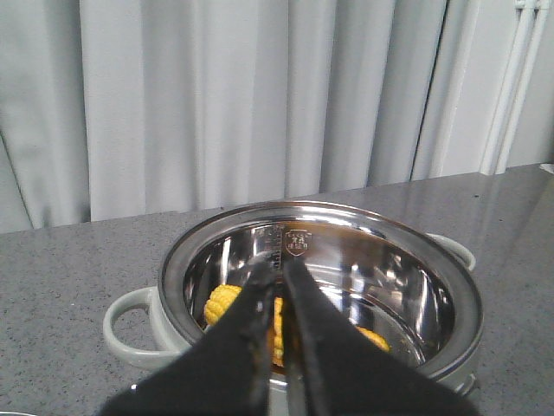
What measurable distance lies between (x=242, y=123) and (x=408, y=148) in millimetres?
378

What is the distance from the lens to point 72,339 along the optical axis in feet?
1.436

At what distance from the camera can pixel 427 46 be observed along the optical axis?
800 millimetres

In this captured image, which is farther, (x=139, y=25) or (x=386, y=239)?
(x=139, y=25)

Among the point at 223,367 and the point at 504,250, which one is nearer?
the point at 223,367

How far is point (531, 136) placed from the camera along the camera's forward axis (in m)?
1.011

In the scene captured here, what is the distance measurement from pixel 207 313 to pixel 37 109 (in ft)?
1.339

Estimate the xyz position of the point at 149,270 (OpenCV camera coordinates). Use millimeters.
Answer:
(-166, 104, 554)

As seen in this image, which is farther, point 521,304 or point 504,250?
point 504,250

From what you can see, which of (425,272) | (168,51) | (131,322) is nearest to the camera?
(425,272)

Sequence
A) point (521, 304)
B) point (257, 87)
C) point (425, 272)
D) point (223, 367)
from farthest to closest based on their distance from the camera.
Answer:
point (257, 87) → point (521, 304) → point (425, 272) → point (223, 367)

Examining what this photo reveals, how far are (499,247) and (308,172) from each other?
0.335 metres

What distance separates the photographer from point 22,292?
502mm

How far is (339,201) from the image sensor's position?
788 mm

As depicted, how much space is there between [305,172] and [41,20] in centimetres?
46.7

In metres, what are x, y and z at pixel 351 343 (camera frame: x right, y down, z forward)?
(0.013, 0.026, 0.074)

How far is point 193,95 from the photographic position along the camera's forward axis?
67.4 centimetres

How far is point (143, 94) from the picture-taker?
60.7 cm

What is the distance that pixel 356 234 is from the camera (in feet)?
1.393

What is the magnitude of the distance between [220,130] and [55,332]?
0.371 meters

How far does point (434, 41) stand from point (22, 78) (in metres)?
0.681

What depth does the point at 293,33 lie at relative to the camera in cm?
69.3

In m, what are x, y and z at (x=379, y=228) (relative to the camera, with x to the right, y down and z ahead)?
(0.100, 0.037, 0.418)
